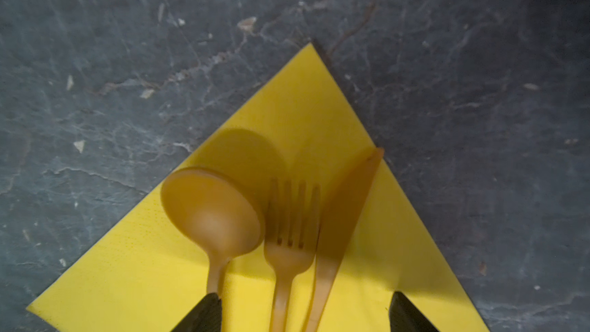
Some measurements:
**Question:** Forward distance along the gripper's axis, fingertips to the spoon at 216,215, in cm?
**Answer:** Around 1.3 cm

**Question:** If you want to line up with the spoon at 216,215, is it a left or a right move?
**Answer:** Left

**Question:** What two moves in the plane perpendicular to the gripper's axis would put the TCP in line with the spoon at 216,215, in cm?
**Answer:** 3.4 cm left, 3.5 cm up

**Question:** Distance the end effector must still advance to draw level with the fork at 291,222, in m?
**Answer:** Around 0.017 m

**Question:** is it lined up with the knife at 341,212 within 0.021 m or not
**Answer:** No

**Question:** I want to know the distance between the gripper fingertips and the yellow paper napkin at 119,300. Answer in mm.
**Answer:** Around 107 mm

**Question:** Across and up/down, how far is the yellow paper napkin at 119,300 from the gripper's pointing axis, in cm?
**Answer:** 10.1 cm left, 2.5 cm down

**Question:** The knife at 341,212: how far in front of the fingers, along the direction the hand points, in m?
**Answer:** Around 0.016 m

